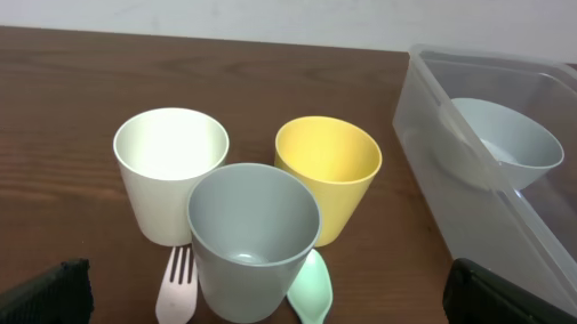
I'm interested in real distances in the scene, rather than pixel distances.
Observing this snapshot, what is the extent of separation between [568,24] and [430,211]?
54.6 cm

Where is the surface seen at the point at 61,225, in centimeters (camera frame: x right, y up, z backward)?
(-17.6, -4.9, -27.6)

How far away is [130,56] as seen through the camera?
1.632 feet

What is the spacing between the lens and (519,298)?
7.5cm

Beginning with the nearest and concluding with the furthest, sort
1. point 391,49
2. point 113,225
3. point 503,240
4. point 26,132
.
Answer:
point 503,240, point 113,225, point 26,132, point 391,49

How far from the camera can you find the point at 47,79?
0.424m

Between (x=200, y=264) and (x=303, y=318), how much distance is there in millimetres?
80

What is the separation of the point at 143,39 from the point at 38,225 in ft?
1.180

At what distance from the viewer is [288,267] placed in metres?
0.198

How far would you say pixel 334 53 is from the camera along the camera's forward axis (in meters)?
0.611

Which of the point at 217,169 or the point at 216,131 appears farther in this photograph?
the point at 216,131

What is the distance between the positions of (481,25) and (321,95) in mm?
346

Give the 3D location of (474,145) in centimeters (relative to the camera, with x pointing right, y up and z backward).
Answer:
(13.6, 1.2, -28.0)

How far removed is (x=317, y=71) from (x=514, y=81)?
248 millimetres

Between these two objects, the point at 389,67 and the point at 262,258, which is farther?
the point at 389,67

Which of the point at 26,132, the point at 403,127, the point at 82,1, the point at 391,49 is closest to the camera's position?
the point at 26,132

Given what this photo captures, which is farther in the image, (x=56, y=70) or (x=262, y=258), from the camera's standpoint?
(x=56, y=70)

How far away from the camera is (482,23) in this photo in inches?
24.92

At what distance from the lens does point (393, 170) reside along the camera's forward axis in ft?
1.301

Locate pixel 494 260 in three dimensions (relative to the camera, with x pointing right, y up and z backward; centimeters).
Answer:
(14.0, -6.7, -26.4)

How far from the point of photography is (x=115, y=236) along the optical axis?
0.908ft

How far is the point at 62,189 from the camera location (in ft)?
0.992

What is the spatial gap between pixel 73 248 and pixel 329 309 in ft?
0.623
